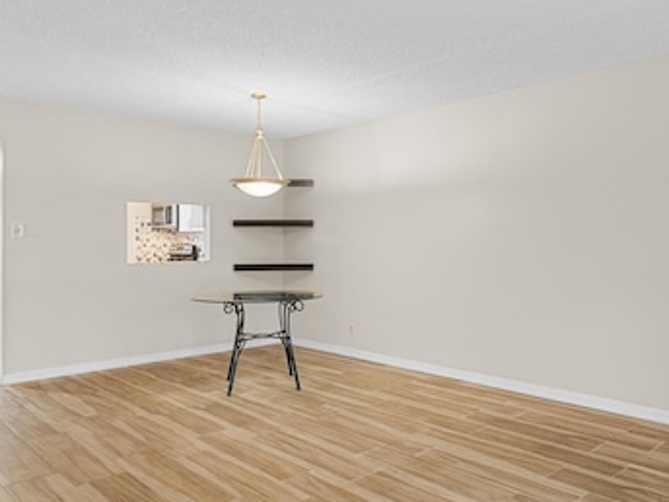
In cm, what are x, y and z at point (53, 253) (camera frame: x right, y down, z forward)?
(-257, 0, 595)

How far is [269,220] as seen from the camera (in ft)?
23.5

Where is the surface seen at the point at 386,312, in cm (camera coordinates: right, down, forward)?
(56, 61, 595)

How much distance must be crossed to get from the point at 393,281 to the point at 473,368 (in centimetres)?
123

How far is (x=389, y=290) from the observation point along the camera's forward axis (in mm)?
5904

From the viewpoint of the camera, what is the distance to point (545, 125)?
4426 millimetres

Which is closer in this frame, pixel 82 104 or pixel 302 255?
pixel 82 104

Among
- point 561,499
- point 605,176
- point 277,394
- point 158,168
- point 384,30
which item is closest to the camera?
point 561,499

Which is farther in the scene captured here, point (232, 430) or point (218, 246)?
point (218, 246)

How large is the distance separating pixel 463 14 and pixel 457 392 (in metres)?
3.06

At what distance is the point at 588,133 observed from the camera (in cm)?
414

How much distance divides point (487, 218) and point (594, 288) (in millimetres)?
1150

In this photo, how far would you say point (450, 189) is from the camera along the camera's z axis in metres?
5.26

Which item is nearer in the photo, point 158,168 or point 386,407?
point 386,407

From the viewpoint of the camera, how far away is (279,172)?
7.21m

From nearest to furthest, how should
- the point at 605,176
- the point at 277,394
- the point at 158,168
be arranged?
the point at 605,176
the point at 277,394
the point at 158,168

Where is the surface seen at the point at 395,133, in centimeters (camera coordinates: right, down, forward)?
(64, -121, 579)

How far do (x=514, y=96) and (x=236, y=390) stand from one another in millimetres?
3428

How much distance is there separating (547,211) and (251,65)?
2.52 metres

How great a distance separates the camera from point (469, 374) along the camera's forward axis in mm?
5134

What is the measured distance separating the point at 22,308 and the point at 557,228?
15.7 ft

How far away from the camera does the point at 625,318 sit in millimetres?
3949

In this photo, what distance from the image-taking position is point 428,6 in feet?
9.95
